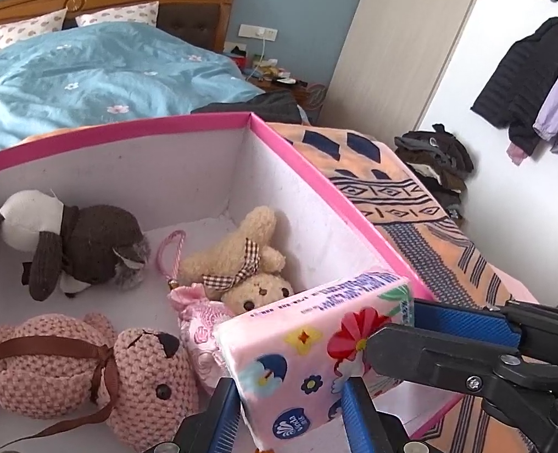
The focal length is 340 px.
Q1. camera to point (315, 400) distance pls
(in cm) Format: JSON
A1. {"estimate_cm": 10.8}

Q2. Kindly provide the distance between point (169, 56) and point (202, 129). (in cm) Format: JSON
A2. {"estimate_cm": 132.2}

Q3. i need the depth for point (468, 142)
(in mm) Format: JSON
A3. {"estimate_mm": 1449}

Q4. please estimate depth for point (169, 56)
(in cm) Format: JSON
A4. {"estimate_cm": 129.3}

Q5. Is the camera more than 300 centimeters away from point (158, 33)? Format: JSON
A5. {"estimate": false}

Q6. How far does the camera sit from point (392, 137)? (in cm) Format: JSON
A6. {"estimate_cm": 186.6}

